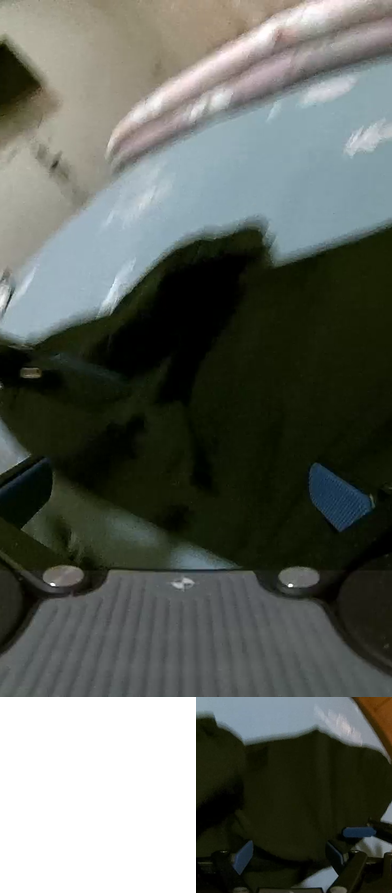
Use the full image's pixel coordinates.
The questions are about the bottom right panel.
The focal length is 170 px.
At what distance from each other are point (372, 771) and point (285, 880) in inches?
15.34

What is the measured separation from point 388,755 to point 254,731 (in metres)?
0.694

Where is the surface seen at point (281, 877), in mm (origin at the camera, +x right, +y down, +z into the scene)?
(-16, 105, 193)

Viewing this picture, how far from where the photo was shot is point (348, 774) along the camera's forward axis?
1.217 ft

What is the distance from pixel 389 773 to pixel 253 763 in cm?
42.6

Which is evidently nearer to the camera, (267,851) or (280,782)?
(267,851)

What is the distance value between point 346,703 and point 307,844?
770 millimetres

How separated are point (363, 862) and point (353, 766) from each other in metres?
0.351

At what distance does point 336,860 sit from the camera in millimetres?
106

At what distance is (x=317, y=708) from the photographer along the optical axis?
1.593ft

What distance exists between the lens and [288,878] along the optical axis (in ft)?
0.647

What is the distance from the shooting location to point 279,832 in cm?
21.8

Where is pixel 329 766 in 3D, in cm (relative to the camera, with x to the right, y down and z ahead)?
(7.5, -6.2, 34.3)

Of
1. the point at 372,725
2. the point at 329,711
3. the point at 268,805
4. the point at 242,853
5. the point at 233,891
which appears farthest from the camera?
the point at 372,725

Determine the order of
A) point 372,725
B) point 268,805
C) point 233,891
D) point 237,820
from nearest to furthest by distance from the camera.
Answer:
point 233,891 < point 237,820 < point 268,805 < point 372,725

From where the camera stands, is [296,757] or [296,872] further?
[296,757]

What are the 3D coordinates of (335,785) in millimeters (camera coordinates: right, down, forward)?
(85, -20, 332)

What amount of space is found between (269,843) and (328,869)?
11.1 centimetres

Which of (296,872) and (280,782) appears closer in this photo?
(296,872)

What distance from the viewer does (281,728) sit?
32.9 centimetres

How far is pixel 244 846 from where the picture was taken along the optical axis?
4.42 inches

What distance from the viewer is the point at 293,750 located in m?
0.295

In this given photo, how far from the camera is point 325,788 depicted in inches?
12.14
